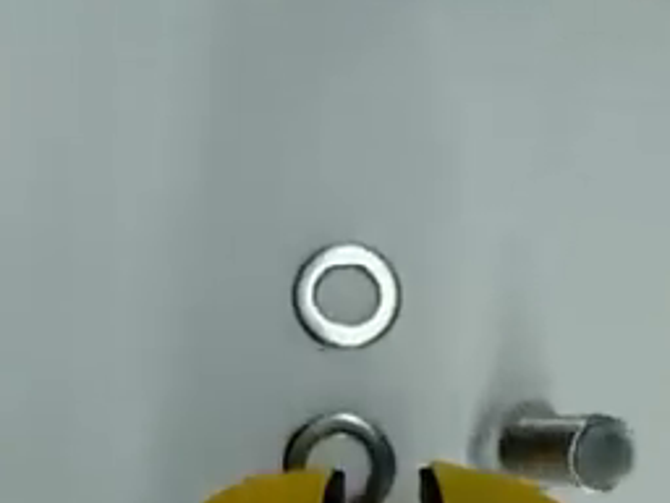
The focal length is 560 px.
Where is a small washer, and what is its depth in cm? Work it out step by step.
Pixel: (344, 255)
Opposite edges: (294, 296), (399, 296)
Size in pixels = 399 - 294 = 105 px
Real size ~ 3.6 cm
Depth = focal length * real size / size in pixels = 560 * 3.6 / 105 = 19.2 cm
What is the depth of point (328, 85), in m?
0.223
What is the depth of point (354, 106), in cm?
21.9
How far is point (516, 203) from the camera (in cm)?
20.6
